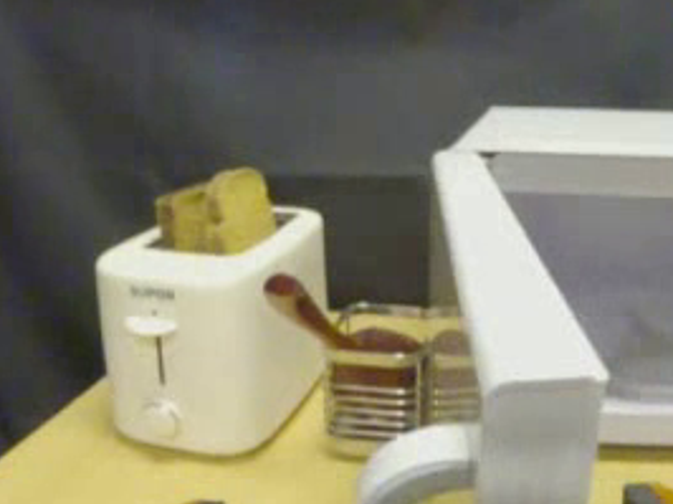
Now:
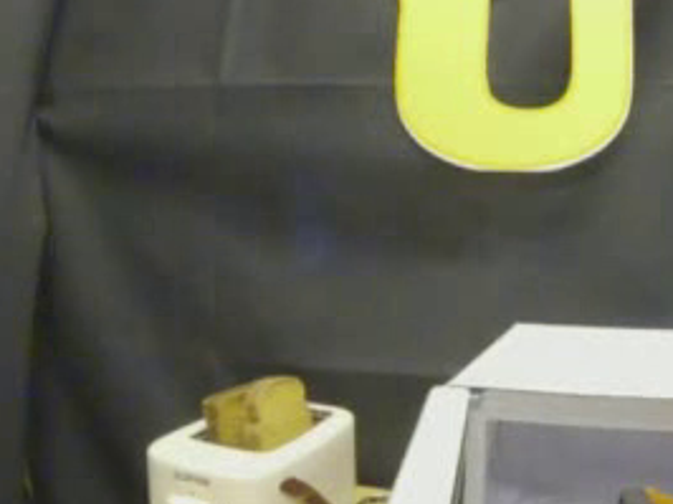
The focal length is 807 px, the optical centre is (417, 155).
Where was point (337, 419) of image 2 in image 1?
[304, 220]
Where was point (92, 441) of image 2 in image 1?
[21, 284]
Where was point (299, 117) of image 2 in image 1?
out of view
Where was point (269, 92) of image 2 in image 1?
out of view
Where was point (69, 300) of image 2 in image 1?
out of view
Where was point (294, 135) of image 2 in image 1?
out of view
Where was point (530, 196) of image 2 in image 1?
out of view
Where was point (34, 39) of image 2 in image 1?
out of view
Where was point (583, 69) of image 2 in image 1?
out of view
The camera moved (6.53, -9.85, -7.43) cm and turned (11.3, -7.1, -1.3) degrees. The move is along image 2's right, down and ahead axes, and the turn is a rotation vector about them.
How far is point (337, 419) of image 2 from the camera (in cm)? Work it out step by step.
Same point in image 1: (304, 220)
Lens distortion: too large to triangulate
Depth by eye ≈ 77.9 cm
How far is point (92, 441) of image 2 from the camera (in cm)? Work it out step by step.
Same point in image 1: (21, 284)
Lens distortion: too large to triangulate
Depth by eye ≈ 106.5 cm
